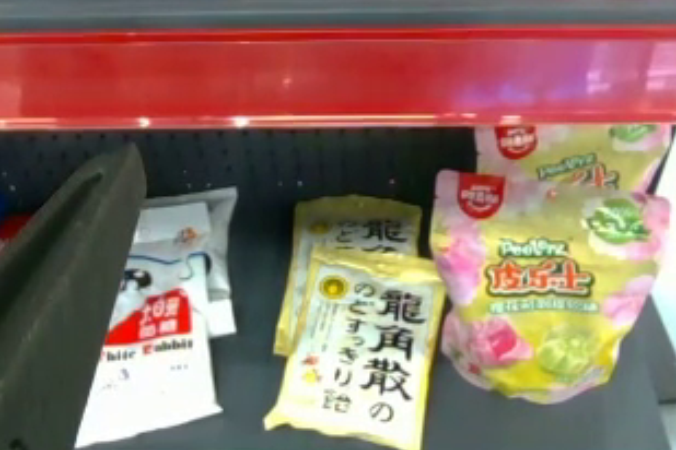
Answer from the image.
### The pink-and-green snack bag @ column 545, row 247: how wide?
162 millimetres

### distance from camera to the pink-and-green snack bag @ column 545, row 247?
567 millimetres

